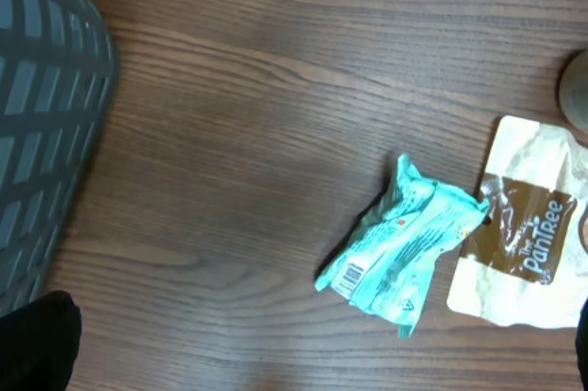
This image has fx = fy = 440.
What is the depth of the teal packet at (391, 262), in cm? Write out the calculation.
True size ≈ 11.1 cm
Opposite edges: (361, 310), (442, 184)
Size in the image = sqrt((442 - 361)^2 + (310 - 184)^2) = 150 px
Distance = focal length * true size / size in the image = 440 * 11.1 / 150 = 32.6 cm
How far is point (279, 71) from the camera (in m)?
0.33
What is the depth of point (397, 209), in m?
0.31
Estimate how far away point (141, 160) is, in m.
0.33
